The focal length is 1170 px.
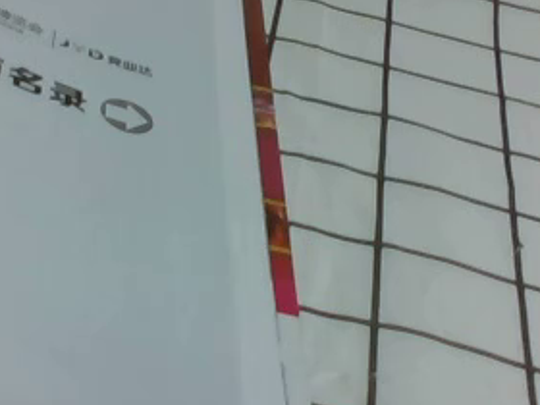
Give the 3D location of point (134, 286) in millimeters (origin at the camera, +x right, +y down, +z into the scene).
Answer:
(-39, 24, 334)

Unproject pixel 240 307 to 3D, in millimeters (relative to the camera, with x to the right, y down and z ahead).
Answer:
(-9, 31, 339)

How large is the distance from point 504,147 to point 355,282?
11.8 centimetres

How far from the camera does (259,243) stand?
1.204 ft

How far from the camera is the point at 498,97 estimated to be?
0.50m

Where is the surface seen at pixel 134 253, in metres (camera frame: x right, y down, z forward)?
(-0.040, 0.015, 0.345)

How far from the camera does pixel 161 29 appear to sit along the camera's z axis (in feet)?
1.47

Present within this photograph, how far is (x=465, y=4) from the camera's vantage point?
0.56 metres

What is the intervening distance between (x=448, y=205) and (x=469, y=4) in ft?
0.52

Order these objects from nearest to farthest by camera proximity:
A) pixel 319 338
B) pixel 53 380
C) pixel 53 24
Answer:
pixel 53 380 < pixel 319 338 < pixel 53 24

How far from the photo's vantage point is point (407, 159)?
44.4cm

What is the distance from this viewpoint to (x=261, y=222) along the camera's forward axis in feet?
1.24

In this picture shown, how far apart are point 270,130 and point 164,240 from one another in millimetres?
92

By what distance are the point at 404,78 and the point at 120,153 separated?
0.507 ft

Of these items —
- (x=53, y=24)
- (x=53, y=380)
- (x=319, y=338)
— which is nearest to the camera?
(x=53, y=380)

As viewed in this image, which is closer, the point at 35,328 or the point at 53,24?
the point at 35,328

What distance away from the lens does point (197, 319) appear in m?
0.33

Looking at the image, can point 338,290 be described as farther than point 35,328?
Yes

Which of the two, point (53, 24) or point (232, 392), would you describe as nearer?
point (232, 392)

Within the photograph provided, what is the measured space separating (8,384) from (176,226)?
87 mm

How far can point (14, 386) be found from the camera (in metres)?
0.29

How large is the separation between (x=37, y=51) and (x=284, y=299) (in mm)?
127

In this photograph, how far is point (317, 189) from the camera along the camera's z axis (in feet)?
1.36
